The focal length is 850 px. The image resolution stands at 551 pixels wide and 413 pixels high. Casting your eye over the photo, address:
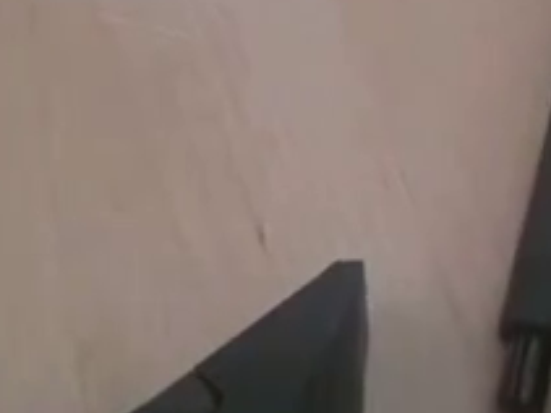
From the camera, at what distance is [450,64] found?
11.3 cm

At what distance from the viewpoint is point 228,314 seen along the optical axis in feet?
0.321

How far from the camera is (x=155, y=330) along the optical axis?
3.83 inches

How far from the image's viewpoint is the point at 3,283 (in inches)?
3.94

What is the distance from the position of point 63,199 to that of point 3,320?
1.5 cm

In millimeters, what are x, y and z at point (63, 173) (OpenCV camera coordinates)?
(-24, -4, 106)

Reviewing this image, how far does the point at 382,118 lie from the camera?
0.110 meters

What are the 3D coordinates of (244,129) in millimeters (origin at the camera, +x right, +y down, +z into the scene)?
(-3, -10, 109)

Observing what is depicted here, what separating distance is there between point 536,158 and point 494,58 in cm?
1.6

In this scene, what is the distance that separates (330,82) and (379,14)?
0.53 inches

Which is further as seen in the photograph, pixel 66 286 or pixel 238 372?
pixel 66 286

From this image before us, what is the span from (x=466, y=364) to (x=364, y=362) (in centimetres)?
1.2

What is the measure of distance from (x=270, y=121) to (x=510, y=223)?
3.3 cm

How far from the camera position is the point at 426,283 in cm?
9.9

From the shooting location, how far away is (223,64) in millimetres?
113

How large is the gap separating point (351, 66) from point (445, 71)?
0.50 inches

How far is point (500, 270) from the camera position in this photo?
0.327 feet

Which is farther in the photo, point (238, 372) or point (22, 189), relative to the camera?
point (22, 189)

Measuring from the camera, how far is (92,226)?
103mm

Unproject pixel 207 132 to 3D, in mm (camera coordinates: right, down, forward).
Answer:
(-8, -9, 109)

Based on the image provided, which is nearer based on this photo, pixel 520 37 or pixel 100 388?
pixel 100 388
